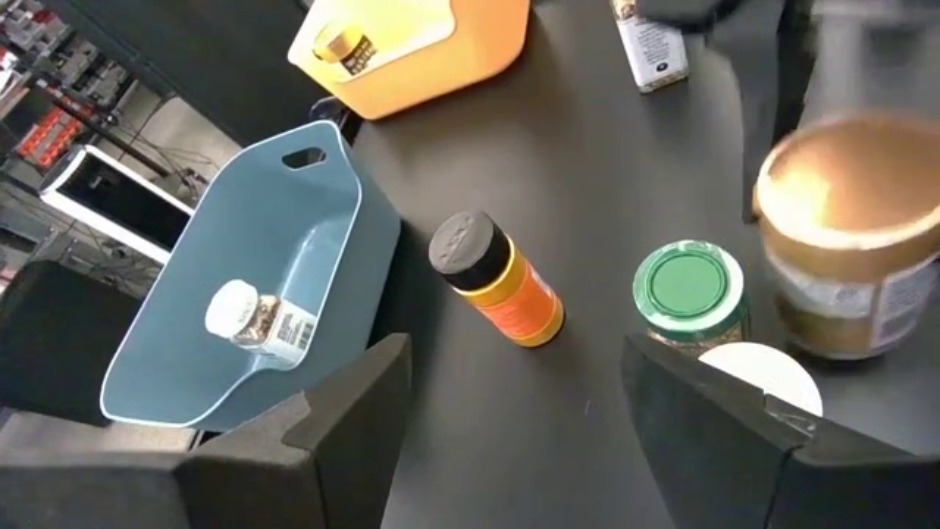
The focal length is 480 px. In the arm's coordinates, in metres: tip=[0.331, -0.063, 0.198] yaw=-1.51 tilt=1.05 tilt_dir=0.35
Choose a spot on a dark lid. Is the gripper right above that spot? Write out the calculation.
Dark lid: pixel (495, 276)
Going straight down, the gripper lands at: (664, 505)
Offset right in the picture: about -0.055 m
Offset up in the picture: about 0.112 m
Picture right, in the arm's axes = (cos(yaw), sin(yaw)) = (cos(-1.51), sin(-1.51)) = (0.061, -0.998)
Picture up, in the arm's axes = (-sin(yaw), cos(yaw)) = (0.998, 0.061)
Move = offset right * picture right + offset up * picture up = -0.055 * (0.061, -0.998) + 0.112 * (0.998, 0.061) = (0.108, 0.062) m
Target = tip + move = (0.331, -0.063) + (0.108, 0.062) = (0.439, -0.001) m
Length of the move = sqrt(0.108^2 + 0.062^2) = 0.125 m
Lined up (within 0.02 m)? 0.125 >= 0.02, so no
